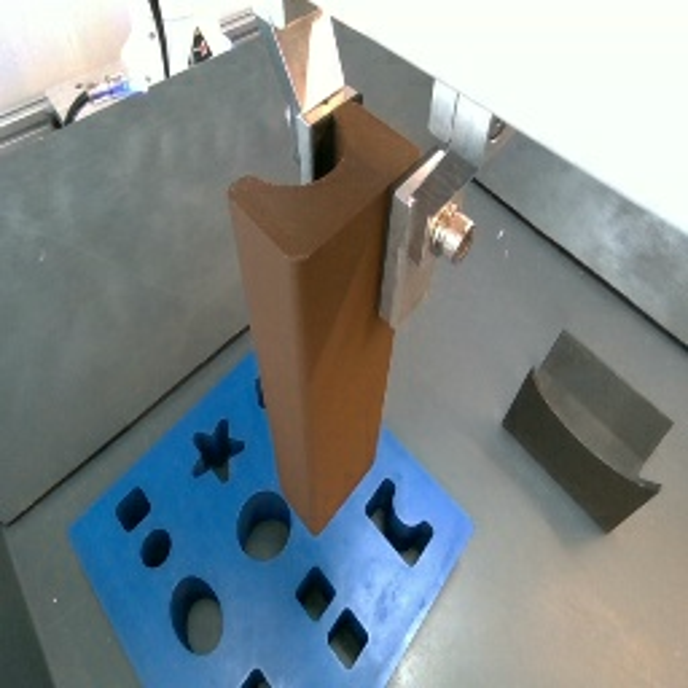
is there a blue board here yep
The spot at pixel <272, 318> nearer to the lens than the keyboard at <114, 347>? This image doesn't seem to have a keyboard in it.
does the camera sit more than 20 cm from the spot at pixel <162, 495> yep
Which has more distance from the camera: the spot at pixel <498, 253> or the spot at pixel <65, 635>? The spot at pixel <498, 253> is further.
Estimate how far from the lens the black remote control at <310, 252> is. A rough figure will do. I don't see the black remote control anywhere in the frame.
